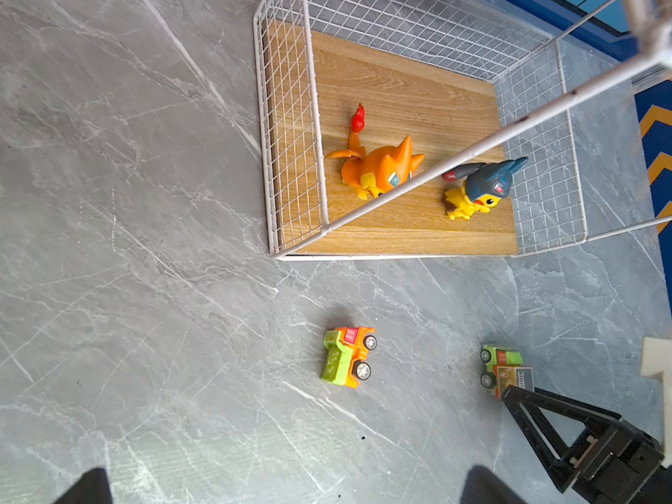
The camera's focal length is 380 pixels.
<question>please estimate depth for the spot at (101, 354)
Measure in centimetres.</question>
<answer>22.4</answer>
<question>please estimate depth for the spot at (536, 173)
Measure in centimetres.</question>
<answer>52.5</answer>
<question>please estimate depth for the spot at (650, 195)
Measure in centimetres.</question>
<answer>75.2</answer>
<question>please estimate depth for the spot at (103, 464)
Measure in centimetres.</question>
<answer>21.4</answer>
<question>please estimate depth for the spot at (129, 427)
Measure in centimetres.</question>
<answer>22.6</answer>
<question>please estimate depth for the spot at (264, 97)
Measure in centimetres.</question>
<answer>32.1</answer>
